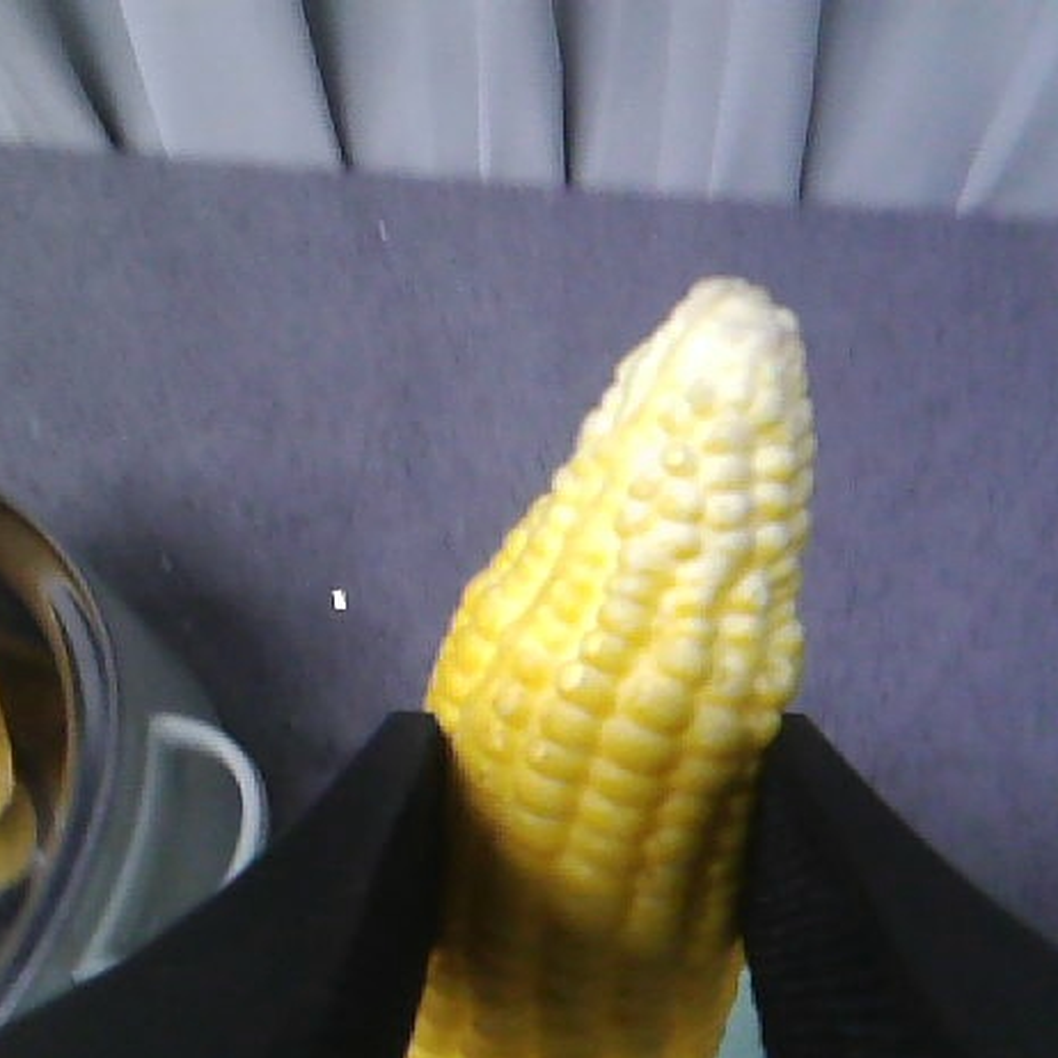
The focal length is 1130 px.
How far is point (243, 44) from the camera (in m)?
0.57
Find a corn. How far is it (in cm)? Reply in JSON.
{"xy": [619, 662], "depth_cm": 10.3}
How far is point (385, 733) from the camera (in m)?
0.11
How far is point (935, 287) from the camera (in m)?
0.58
